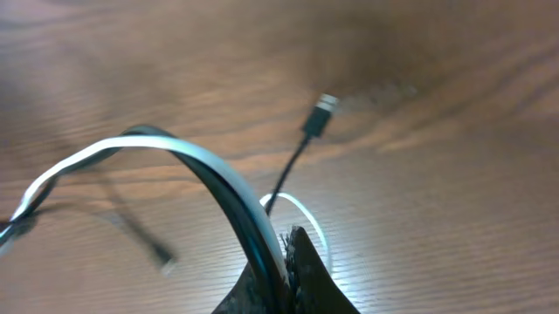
what is distance of pixel (69, 139) to the camera
Use meters. Answer in a sentence.
The range from the camera to pixel (69, 139) is 0.299 metres.
what is distance of pixel (51, 46) to the camera
Use meters. Answer in a sentence.
Seen from the camera, pixel (51, 46) lies at a depth of 0.307 metres.
Give the depth of pixel (159, 69) relative to the camera. Use meters. Answer in a sentence.
Pixel (159, 69) appears at a camera distance of 0.278 metres.
Could you tell me how far apart pixel (51, 46) and pixel (504, 163) really are? Use meters. Answer in a sentence.
Taking depth into account, pixel (51, 46) and pixel (504, 163) are 0.448 metres apart.
How far is pixel (159, 69) to pixel (69, 139)? Use meters. Answer in a sentence.
From pixel (159, 69) to pixel (69, 139) it is 0.127 metres.
What's the depth of pixel (504, 163) in this frame? Use meters. Answer in a sentence.
From the lens, pixel (504, 163) is about 0.215 metres away.
Work out how far pixel (127, 218) is from the camera's viewpoint. Use meters. Answer in a sentence.
Pixel (127, 218) has a depth from the camera of 0.282 metres.
